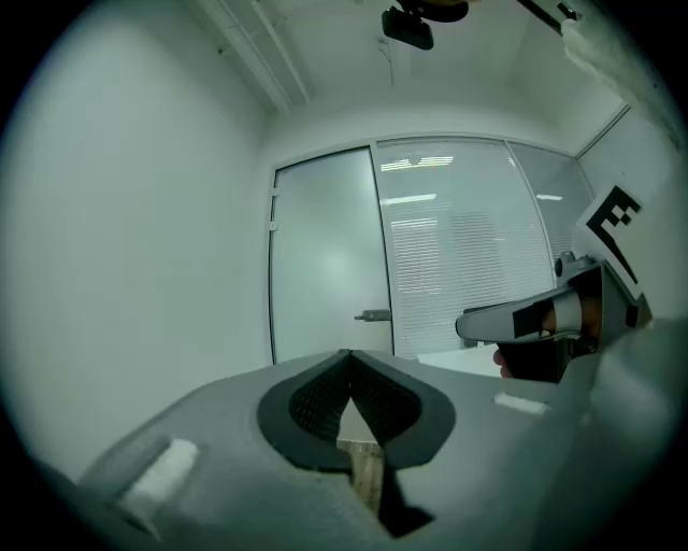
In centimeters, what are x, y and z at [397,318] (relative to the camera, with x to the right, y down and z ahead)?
(31.0, 26.3, 91.6)

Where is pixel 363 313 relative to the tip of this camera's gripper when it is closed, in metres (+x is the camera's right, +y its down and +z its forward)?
(0.111, 0.197, 0.879)

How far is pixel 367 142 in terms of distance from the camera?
3.683ft

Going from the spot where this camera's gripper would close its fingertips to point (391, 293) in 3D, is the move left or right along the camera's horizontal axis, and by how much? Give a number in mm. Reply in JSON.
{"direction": "right", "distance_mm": 273}

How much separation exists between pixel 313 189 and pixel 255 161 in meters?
0.816

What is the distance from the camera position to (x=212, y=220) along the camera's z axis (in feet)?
2.958

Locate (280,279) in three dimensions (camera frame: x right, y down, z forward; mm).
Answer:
(-480, 42, 1155)

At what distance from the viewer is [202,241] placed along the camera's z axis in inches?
32.62

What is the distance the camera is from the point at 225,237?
1.011 m

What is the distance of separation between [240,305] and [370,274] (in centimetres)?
96.9

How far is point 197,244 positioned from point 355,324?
1.113 meters

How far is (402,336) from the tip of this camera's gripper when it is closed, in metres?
0.914

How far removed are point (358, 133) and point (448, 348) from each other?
1.781 m

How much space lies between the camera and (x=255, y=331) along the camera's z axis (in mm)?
1082

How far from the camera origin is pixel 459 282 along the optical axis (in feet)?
2.853

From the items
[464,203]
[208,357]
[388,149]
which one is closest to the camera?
[208,357]

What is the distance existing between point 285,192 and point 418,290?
50.63 inches

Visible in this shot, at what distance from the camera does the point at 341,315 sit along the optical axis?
102.0 cm

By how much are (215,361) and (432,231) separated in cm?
159.7

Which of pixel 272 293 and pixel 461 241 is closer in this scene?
pixel 461 241

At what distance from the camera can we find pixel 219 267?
37.34 inches

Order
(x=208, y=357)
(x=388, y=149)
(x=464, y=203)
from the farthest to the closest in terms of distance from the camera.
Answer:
(x=388, y=149)
(x=464, y=203)
(x=208, y=357)

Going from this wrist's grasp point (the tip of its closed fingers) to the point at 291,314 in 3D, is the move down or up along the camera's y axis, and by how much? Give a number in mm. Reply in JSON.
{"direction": "down", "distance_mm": 239}

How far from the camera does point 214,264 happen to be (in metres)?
0.910

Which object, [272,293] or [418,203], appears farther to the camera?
[272,293]

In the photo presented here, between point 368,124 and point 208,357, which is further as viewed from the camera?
point 368,124

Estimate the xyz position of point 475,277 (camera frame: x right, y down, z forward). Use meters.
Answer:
(0.811, 0.022, 0.847)
